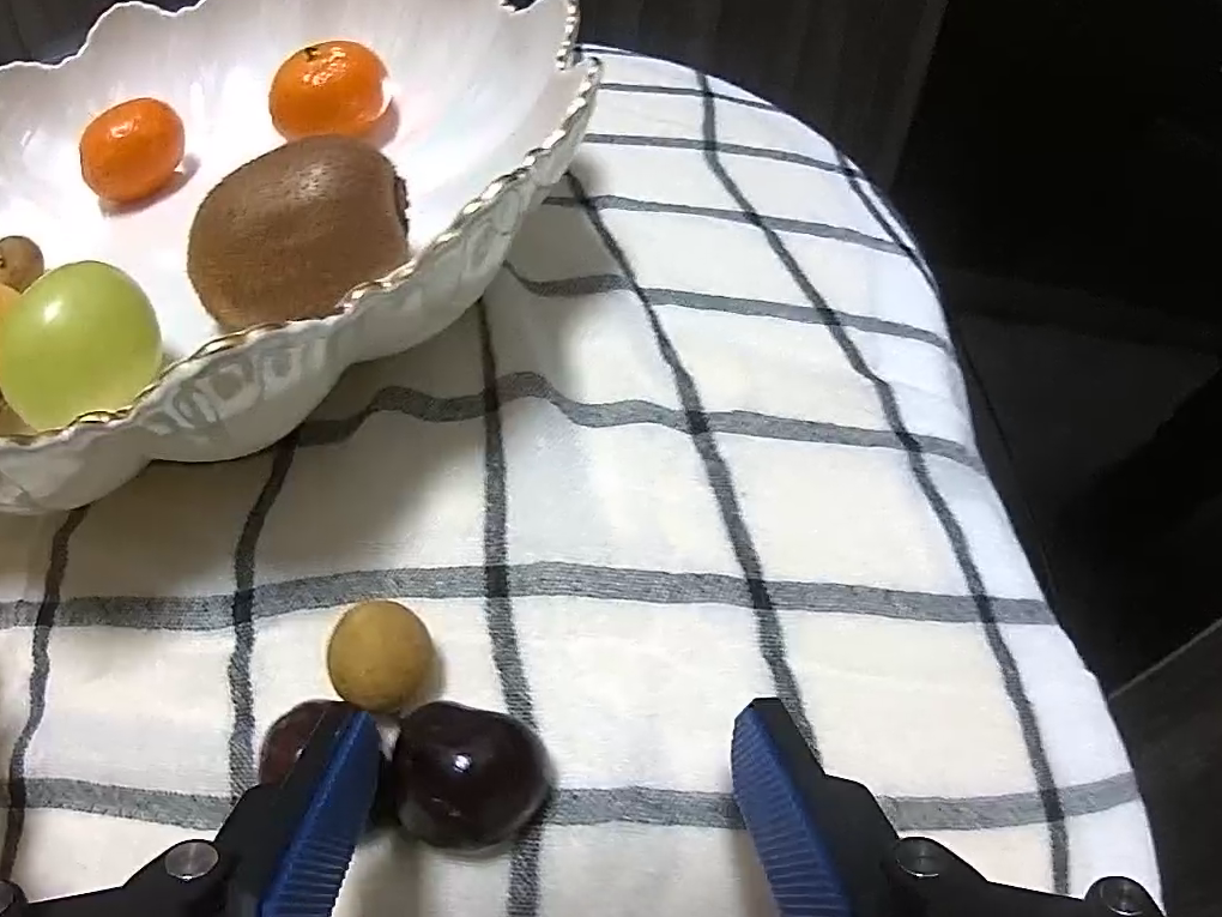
Question: If the small yellow fruit at column 377, row 644 were shoved to the left across the picture, would it head toward the edge or the middle?
Answer: the edge

Question: If someone blew on the small yellow fruit at column 377, row 644 from the side facing the middle of the photo, which way would it drift in the image, left or right?
Answer: left

Question: Suppose a haze effect is added that grows stronger toward the bottom of the picture; which of the dark cherry at column 471, row 773 or the kiwi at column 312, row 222 looks hazier?
Answer: the dark cherry

